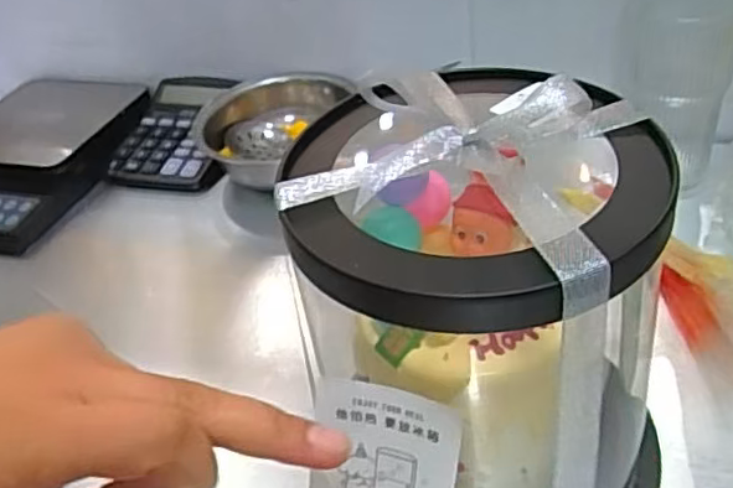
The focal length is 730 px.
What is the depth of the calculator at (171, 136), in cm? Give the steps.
Edge pixels: (108, 171), (222, 171)
Physical size ≈ 11.7 cm
Size in the image = 222 - 108 = 114 px
Distance = focal length × physical size / size in the image = 730 × 11.7 / 114 = 74.9 cm
